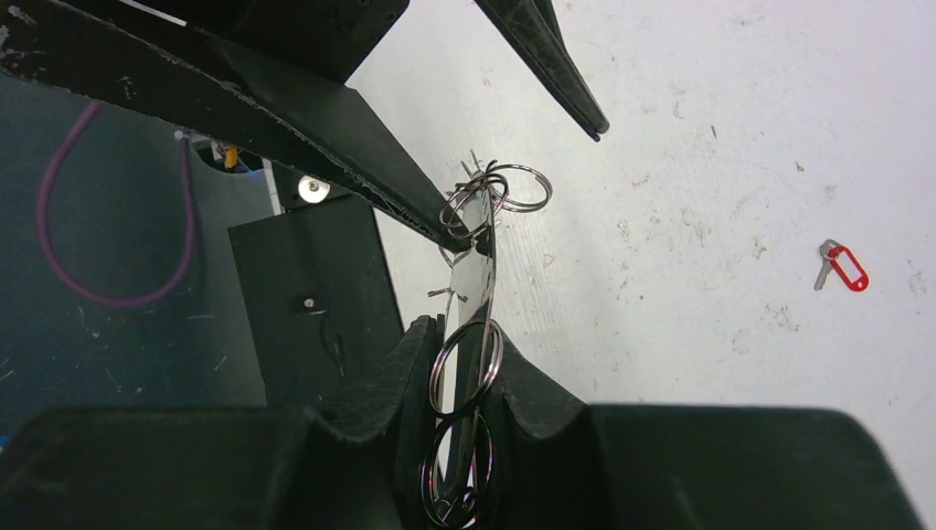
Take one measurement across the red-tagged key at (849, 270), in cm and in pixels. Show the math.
True size ≈ 5.0 cm
Edge pixels: (833, 247), (863, 290)
Size in the image = √((863 - 833)² + (290 - 247)²) = 52 px
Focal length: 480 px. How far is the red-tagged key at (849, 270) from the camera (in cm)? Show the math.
Distance from the camera = focal length · true size / size in the image = 480 · 5.0 / 52 = 46.2 cm
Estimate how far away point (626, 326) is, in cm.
44.9
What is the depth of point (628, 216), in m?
0.462
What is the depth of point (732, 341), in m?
0.451
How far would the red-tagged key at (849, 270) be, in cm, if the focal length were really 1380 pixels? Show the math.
Distance from the camera = focal length · true size / size in the image = 1380 · 5.0 / 52 = 132.7 cm
